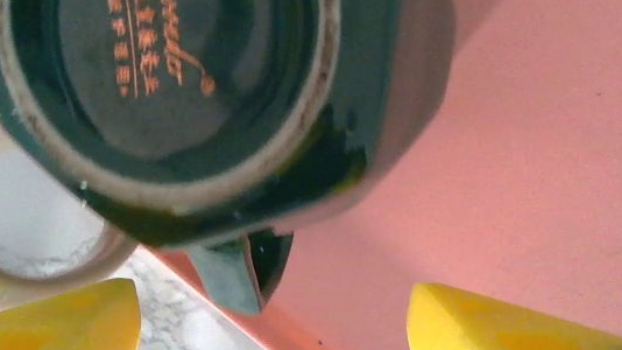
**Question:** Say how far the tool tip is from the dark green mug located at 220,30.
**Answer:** approx. 0.062 m

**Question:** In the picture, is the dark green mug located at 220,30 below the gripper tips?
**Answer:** no

